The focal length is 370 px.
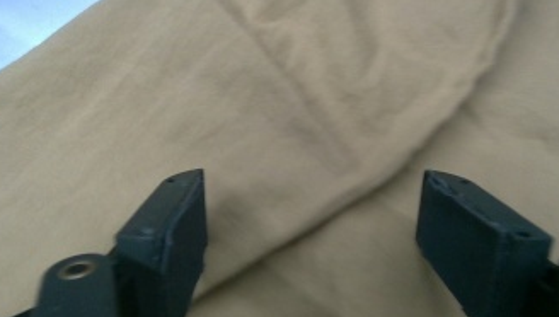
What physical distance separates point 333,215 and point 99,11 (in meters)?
0.152

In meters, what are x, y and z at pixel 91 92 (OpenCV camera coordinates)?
(-0.079, -0.028, 0.157)

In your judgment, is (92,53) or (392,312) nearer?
(392,312)

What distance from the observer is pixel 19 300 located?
0.117 meters

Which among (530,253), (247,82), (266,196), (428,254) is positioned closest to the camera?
(530,253)

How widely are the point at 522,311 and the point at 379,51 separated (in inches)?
4.41

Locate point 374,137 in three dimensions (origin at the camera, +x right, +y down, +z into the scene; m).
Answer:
(0.034, -0.008, 0.133)

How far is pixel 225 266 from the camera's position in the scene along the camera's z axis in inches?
4.55

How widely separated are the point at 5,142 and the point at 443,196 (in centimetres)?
16.2

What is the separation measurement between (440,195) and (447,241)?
0.034ft

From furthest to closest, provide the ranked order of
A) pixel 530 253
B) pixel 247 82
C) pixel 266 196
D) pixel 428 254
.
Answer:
pixel 247 82, pixel 266 196, pixel 428 254, pixel 530 253

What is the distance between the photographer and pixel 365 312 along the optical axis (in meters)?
0.105

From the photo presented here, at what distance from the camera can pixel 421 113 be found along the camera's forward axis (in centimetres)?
13.6

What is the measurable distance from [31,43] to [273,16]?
11.5 centimetres

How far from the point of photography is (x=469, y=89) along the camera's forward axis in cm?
13.9

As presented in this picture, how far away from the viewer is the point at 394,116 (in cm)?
13.6

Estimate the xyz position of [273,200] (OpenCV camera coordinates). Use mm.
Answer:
(-2, 14, 125)

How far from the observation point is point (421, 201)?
9.3 cm

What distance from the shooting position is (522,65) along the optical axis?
0.142 metres

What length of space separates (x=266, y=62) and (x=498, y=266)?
0.117 metres

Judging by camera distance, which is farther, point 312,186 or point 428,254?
point 312,186

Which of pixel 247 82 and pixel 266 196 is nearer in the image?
pixel 266 196

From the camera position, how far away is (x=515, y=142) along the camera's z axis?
0.126 m
